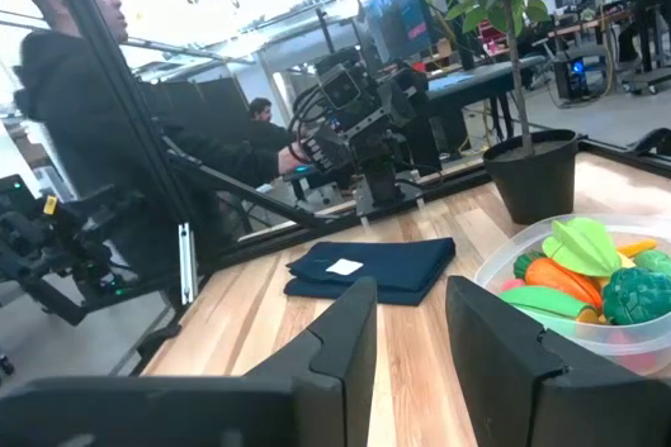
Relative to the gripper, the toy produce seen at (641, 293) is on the right.
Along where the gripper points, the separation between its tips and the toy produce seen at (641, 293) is 0.141 metres.
